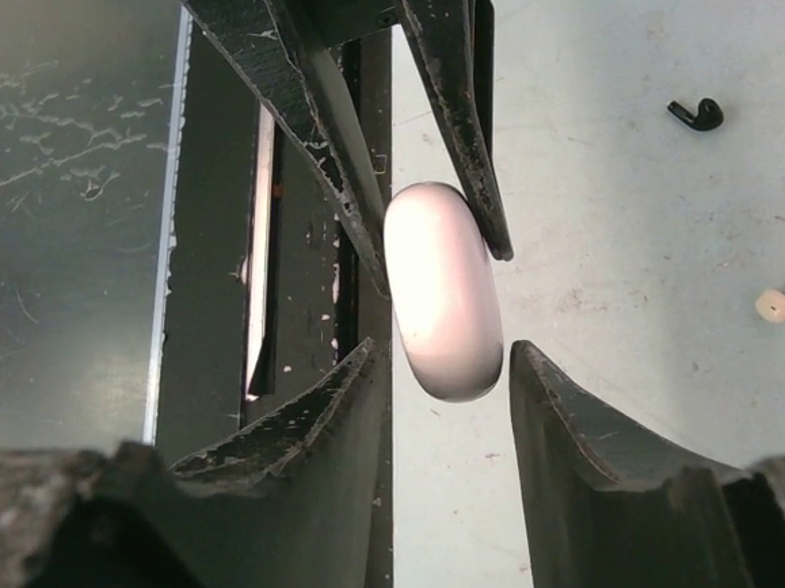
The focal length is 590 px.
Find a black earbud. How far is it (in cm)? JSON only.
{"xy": [707, 121], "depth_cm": 32.5}
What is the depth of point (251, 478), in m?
0.068
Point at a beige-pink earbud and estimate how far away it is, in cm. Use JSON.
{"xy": [774, 304], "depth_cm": 29.5}
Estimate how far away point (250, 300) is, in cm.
36.7
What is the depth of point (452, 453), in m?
0.324
